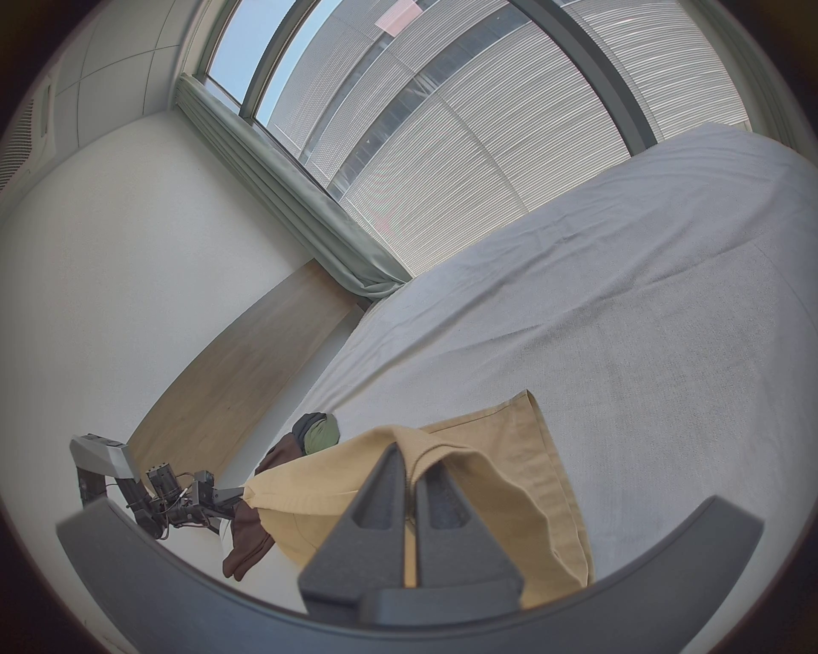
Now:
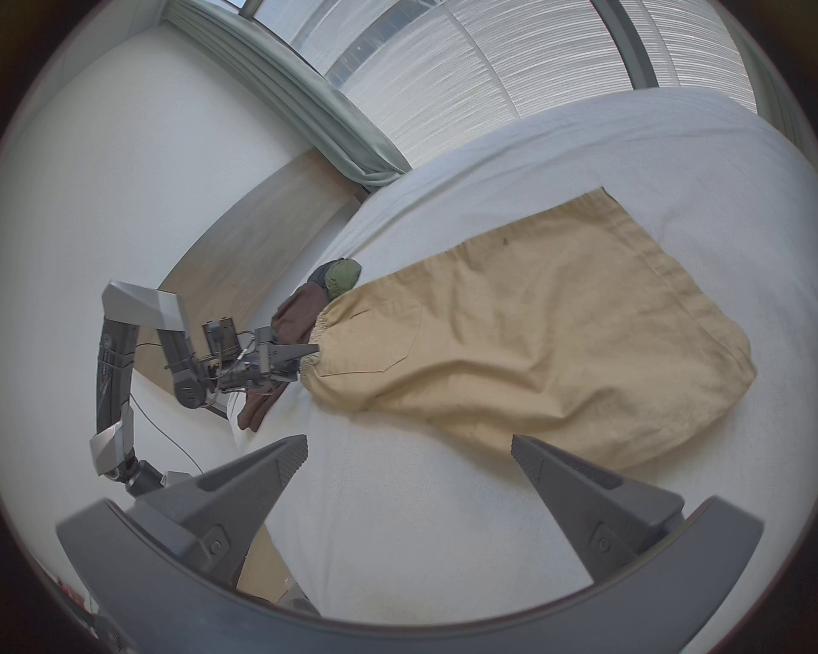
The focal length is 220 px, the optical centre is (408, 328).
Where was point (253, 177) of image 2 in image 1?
[253, 292]
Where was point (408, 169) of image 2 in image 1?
[408, 279]
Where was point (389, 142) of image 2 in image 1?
[386, 253]
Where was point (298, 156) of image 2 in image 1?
[299, 267]
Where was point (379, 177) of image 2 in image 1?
[378, 288]
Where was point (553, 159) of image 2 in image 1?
[558, 323]
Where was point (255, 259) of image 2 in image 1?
[251, 381]
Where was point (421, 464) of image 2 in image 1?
out of view
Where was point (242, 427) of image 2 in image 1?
[226, 574]
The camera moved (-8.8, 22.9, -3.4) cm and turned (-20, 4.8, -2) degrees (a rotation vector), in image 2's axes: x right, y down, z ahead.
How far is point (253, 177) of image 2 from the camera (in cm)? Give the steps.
Same point in image 1: (253, 292)
Lens distortion: too large to triangulate
Estimated depth: about 83.0 cm
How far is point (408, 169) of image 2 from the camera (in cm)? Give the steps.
Same point in image 1: (408, 279)
Lens distortion: too large to triangulate
Estimated depth: about 114.0 cm
